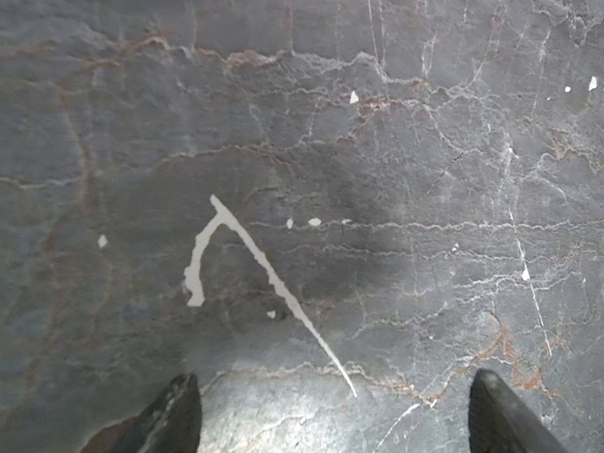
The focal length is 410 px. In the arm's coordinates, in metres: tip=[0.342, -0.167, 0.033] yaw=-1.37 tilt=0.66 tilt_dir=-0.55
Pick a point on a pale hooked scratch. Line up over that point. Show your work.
Pale hooked scratch: at (259, 256)
Going straight down, the gripper lands at: (300, 365)
Error right in the picture ≈ -0.012 m
Error up in the picture ≈ 0.030 m
Picture right, in the arm's axes = (cos(yaw), sin(yaw)) = (cos(-1.37), sin(-1.37)) = (0.199, -0.980)
Picture up, in the arm's axes = (-sin(yaw), cos(yaw)) = (0.980, 0.199)
Move = error right × picture right + error up × picture up = -0.012 × (0.199, -0.980) + 0.030 × (0.980, 0.199) = (0.027, 0.018) m
Goal = tip + move = (0.342, -0.167) + (0.027, 0.018) = (0.369, -0.149) m
Distance to move = √(0.027² + 0.018²) = 0.032 m
Lined up to begin with (within 0.02 m)? 0.032 ≥ 0.02, so no
